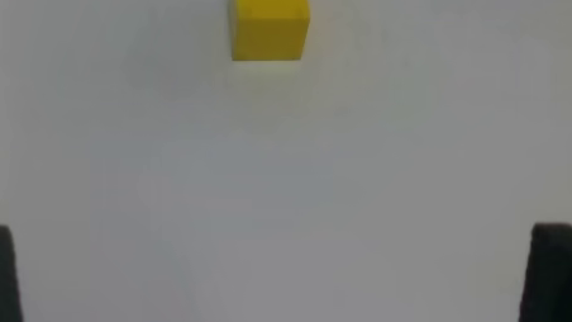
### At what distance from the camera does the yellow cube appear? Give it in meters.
0.412 m.

